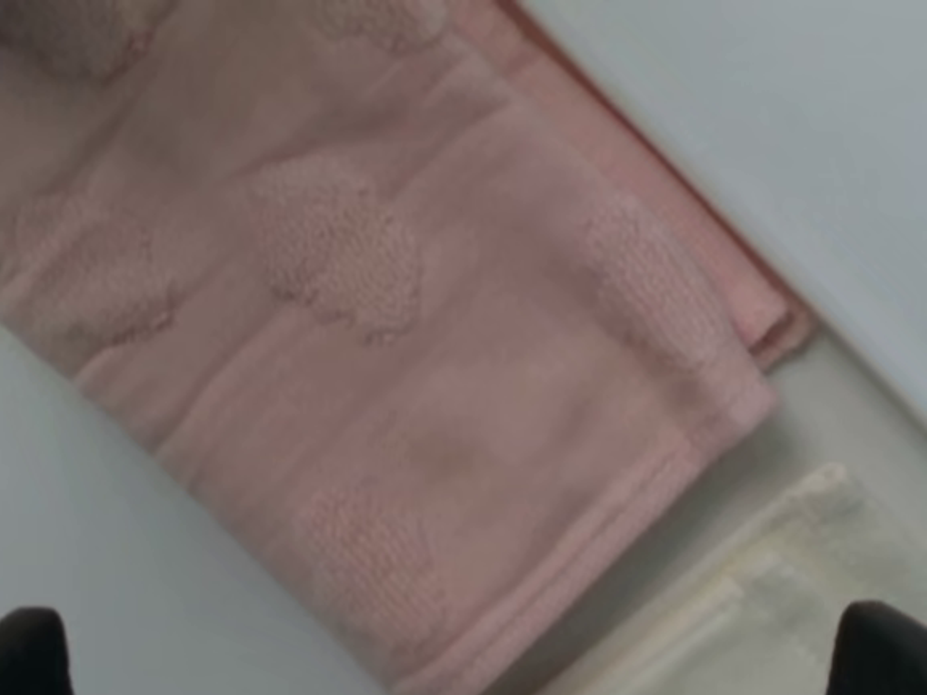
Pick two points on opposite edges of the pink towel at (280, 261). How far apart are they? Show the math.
Real size: about 10.4 cm
Opposite edges: (122, 421), (482, 60)
Size in the image = sqrt((482 - 122)^2 + (421 - 60)^2) = 510 px
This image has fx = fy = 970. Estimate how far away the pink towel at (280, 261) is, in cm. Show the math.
Distance = focal length * real size / size in the image = 970 * 10.4 / 510 = 19.8 cm
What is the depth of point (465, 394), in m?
0.20
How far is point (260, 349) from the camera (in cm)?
20.1
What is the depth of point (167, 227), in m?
0.20
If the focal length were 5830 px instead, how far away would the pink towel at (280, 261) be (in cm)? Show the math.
Distance = focal length * real size / size in the image = 5830 * 10.4 / 510 = 118.9 cm
